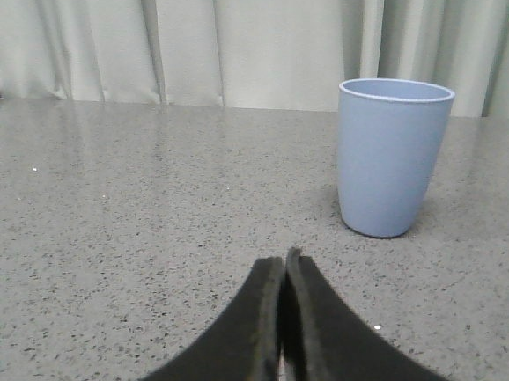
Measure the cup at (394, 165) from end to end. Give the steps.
True size ~ 12.1 cm
Edges: (392, 236), (397, 79)
Size in pixels = sqrt((397 - 392)**2 + (236 - 79)**2) = 157 px
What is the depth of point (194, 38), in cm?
62.7
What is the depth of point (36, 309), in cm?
23.3
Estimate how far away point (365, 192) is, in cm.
30.4
